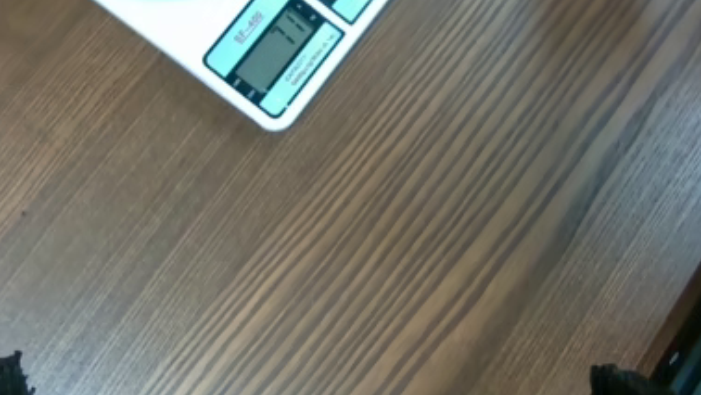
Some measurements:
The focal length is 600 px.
Depth estimate for pixel (516, 132), please. Reply in plain English.

Pixel (516, 132) lies at roughly 36.8 centimeters from the camera.

Camera distance of pixel (503, 86)? Reply in plain English.

The image puts pixel (503, 86) at a depth of 37.0 centimeters.

Could you work out the distance between pixel (451, 284) and pixel (503, 86)? Reply in plain English.

The distance separating pixel (451, 284) and pixel (503, 86) is roughly 12.5 centimeters.

